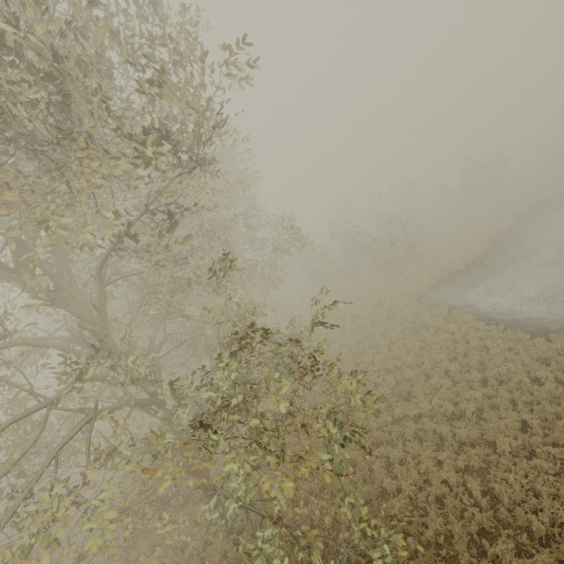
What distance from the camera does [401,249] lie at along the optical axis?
27.2 m

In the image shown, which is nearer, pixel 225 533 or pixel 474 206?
pixel 225 533

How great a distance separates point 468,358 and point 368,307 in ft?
28.5

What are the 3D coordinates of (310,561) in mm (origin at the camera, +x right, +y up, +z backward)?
(947, -9255, -9328)

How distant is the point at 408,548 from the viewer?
851 centimetres

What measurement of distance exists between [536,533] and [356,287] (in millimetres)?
20247

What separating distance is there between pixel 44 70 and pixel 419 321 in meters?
19.0

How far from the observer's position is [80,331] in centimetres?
1001

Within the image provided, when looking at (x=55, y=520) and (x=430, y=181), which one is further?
(x=430, y=181)

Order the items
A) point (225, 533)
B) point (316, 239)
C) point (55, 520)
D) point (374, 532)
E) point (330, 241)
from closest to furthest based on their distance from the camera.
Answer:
point (55, 520) < point (374, 532) < point (225, 533) < point (330, 241) < point (316, 239)

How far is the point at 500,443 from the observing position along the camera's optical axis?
9891mm

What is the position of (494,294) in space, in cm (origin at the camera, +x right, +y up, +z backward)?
(1401, -84, -1856)

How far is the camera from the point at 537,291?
56.8 feet

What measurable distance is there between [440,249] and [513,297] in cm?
1039

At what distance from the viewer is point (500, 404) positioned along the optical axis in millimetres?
11484

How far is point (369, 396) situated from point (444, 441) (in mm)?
6542

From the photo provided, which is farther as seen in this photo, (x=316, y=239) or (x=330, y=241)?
(x=316, y=239)

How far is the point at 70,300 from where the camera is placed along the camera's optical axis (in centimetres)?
823

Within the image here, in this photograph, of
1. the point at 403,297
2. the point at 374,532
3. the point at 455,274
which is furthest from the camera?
the point at 455,274
